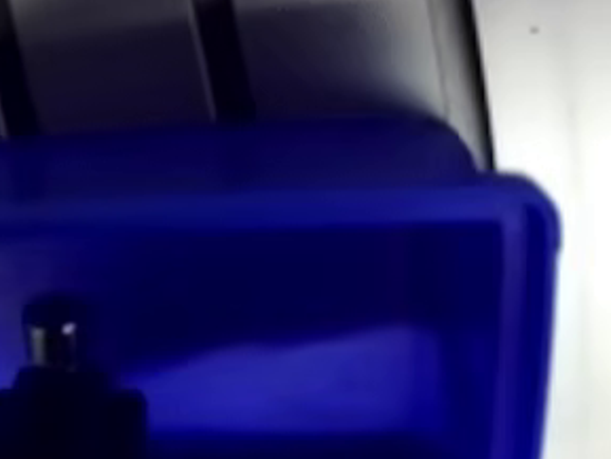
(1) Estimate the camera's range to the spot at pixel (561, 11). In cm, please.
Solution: It's roughly 16.4 centimetres from the lens.
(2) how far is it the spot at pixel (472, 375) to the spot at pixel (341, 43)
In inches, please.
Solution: The distance is about 2.9 inches.
